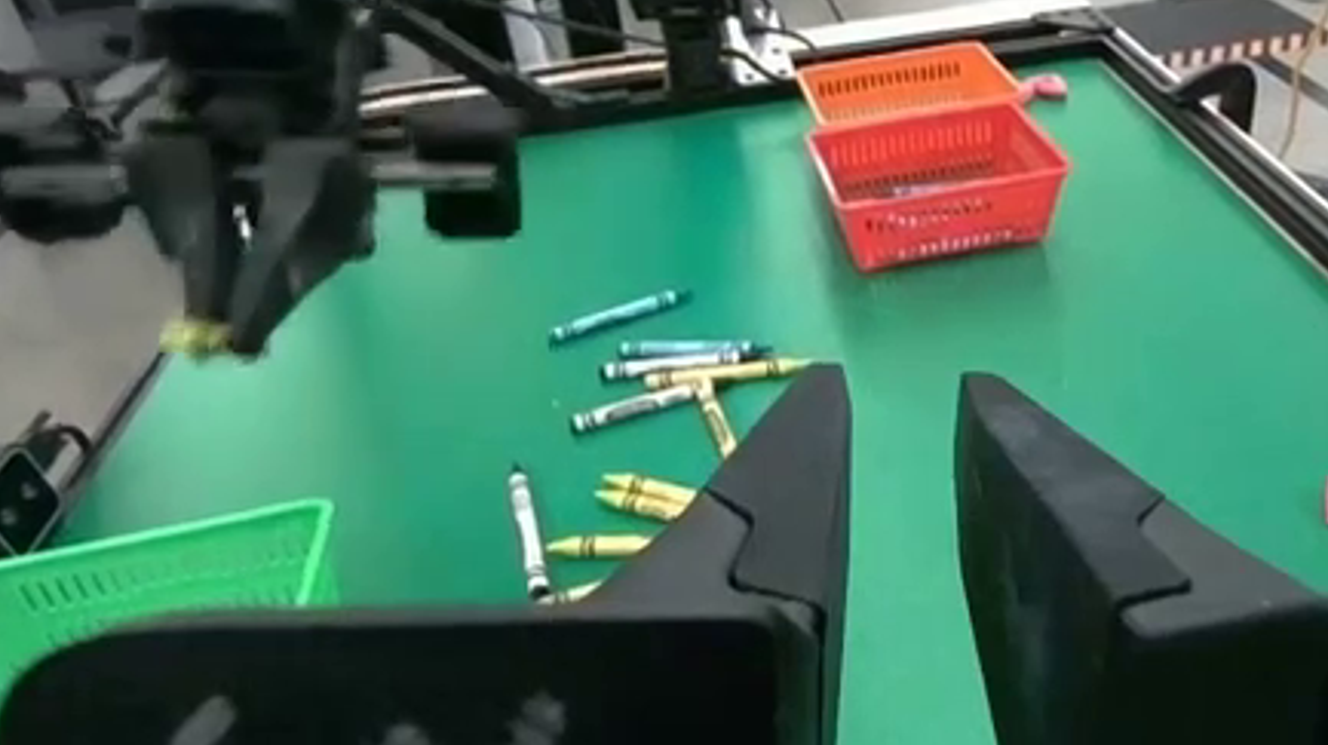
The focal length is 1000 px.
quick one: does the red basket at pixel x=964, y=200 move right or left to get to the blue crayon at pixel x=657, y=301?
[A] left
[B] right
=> A
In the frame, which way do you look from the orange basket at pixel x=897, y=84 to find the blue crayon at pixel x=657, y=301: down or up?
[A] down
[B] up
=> A
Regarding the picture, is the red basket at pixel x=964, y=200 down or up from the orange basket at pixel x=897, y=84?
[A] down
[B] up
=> A
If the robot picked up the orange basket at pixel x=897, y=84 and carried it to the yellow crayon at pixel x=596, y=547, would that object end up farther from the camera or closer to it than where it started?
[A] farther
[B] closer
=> B
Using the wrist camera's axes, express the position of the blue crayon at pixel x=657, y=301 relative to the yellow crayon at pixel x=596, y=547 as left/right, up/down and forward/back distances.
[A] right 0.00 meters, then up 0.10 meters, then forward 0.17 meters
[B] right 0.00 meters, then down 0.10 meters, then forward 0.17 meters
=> A
